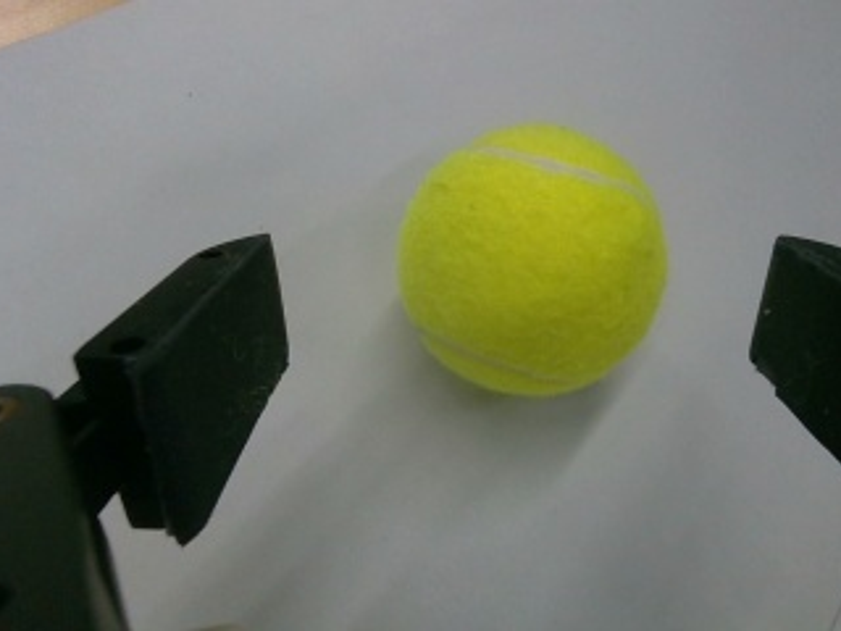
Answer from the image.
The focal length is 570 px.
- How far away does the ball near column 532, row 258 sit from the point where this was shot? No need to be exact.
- 0.11 metres.
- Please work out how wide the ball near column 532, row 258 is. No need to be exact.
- 0.06 metres.
